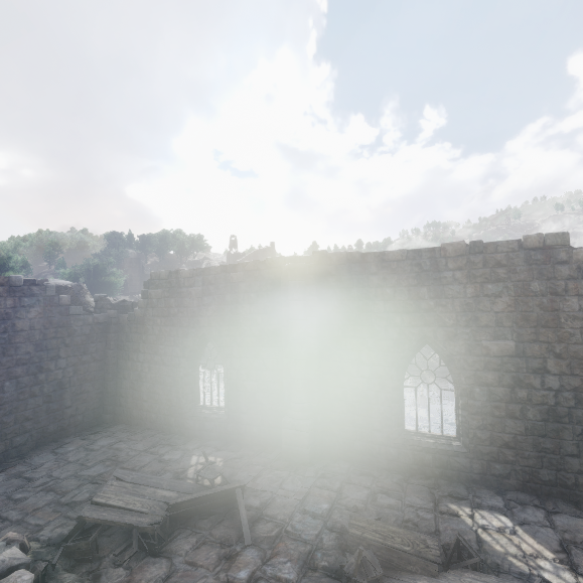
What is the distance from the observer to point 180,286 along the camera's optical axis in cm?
1367

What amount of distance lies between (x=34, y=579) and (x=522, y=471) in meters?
11.2

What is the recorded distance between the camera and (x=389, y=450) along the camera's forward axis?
1017cm

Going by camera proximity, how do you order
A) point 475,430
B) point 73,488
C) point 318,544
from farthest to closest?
point 73,488
point 475,430
point 318,544

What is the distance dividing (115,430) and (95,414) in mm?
1411

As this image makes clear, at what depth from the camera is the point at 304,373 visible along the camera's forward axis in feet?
35.8

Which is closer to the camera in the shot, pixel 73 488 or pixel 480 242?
pixel 480 242

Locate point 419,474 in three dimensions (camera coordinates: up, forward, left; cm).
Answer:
(-554, 981, -388)

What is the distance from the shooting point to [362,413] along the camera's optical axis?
10.6 meters

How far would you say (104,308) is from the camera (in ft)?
50.3

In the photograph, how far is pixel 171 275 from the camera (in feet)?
45.6

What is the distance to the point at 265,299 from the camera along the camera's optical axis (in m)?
12.1

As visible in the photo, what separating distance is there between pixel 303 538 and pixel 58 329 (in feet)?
39.5

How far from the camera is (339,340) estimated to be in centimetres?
1090

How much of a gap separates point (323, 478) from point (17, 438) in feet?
36.5

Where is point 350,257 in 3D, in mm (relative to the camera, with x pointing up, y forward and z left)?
(1135, 10591, -1982)

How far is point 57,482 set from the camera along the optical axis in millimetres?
10372

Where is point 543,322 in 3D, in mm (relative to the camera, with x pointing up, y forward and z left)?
(-847, 8575, -6834)

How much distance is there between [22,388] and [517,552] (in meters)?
15.7

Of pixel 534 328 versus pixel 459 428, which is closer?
pixel 534 328

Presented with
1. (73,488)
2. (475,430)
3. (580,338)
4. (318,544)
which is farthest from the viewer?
(73,488)

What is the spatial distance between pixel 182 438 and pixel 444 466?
971 cm
